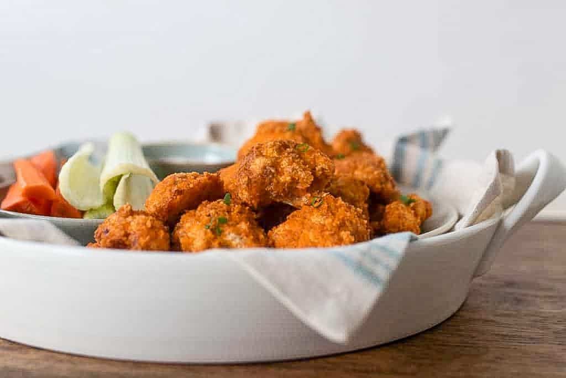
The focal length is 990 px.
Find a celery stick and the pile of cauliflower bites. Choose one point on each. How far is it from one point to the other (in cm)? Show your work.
Celery stick: at (81, 180), depth ≈ 55.9 cm
Pile of cauliflower bites: at (273, 199), depth ≈ 47.8 cm
Offset in the image plane ≈ 10.9 cm
Depth offset = 55.9 - 47.8 = 8.1 cm
Total distance = √(offset in the image plane² + depth offset²) = √(10.9² + 8.1²) = 13.6 cm
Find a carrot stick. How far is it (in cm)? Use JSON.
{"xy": [32, 181], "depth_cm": 55.0}
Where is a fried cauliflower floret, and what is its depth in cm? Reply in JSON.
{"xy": [278, 173], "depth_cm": 47.3}
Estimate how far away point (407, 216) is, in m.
0.523
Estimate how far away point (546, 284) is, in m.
0.558
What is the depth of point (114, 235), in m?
0.443
